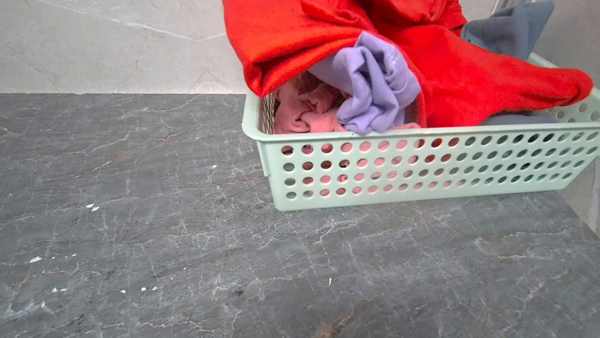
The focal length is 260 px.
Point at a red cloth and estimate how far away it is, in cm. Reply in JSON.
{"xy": [291, 20], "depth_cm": 17.0}
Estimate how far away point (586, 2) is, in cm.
29.4
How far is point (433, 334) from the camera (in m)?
0.18
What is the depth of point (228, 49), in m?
0.37
